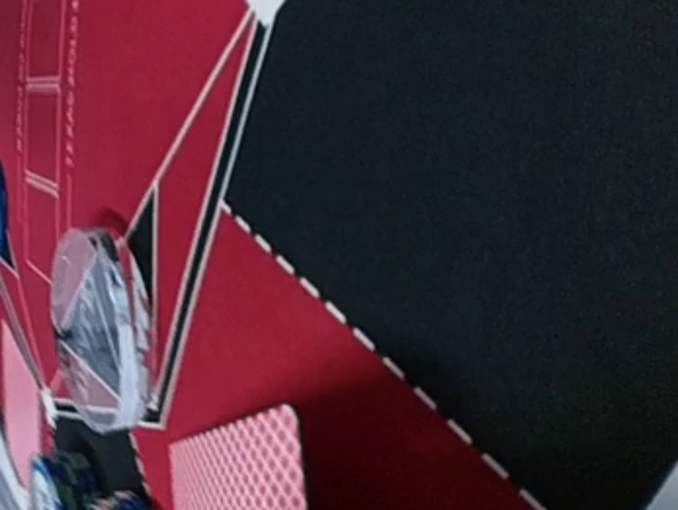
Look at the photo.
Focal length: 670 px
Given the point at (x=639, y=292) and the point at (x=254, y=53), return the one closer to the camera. The point at (x=639, y=292)
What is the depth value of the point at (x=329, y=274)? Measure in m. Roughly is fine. 0.11m
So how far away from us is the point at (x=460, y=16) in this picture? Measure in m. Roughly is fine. 0.09m
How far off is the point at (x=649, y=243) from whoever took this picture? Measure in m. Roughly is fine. 0.07m
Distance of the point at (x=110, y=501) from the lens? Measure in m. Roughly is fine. 0.18m
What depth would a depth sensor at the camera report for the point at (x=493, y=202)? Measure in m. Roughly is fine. 0.09m
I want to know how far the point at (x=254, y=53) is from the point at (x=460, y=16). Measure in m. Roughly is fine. 0.05m
